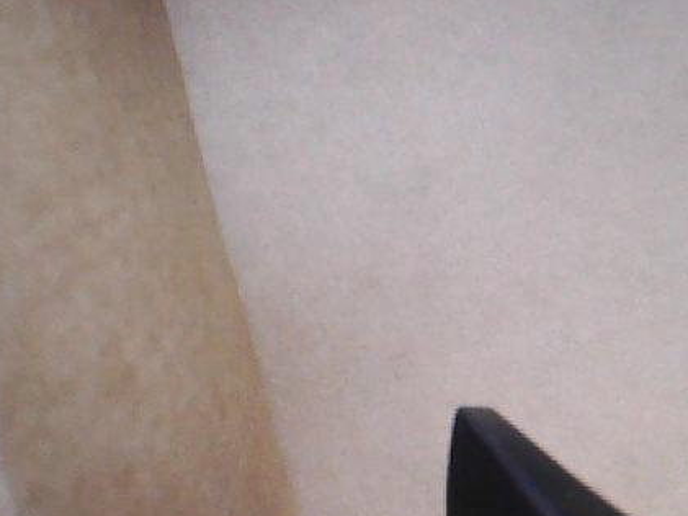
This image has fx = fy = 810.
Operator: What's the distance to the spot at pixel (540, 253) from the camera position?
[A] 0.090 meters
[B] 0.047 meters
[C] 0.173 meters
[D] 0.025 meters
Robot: C
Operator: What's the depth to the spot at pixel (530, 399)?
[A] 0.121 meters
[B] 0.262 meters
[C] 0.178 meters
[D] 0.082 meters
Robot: C
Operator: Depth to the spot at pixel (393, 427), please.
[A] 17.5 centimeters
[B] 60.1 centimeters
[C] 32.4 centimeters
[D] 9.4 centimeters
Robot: A
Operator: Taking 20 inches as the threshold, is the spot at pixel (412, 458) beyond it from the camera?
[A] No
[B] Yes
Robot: A
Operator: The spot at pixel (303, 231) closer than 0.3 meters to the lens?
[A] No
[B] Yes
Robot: B
